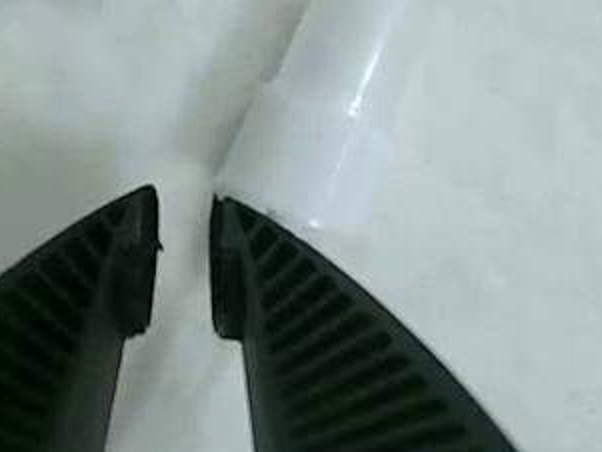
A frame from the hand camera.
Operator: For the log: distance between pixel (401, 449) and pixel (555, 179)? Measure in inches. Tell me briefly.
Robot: As the crow flies, pixel (401, 449) to pixel (555, 179) is 3 in.
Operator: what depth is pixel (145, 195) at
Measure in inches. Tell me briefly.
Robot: Pixel (145, 195) appears at a camera distance of 5 in.
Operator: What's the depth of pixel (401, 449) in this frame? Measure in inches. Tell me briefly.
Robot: From the lens, pixel (401, 449) is about 4 in away.
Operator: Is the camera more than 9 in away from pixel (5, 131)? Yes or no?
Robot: no
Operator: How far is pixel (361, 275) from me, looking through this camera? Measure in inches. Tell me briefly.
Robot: In this image, the depth of pixel (361, 275) is roughly 6 in.
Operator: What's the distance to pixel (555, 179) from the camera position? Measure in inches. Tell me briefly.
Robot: Pixel (555, 179) has a depth from the camera of 6 in.
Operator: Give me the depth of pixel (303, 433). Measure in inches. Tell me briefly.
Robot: The distance between the lens and pixel (303, 433) is 4 in.
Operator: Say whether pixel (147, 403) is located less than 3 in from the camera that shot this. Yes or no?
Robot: no
